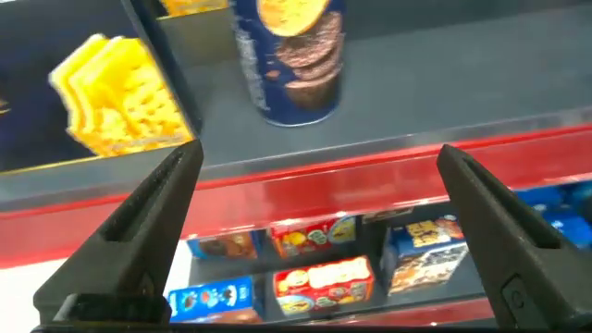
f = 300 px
length estimate for the cracker box at pixel (321, 286):
0.146 m
camera-nearest of the blue can and the cracker box at pixel (321, 286):
the blue can
the red shelf lip at pixel (389, 179) observed depth:
0.200 m
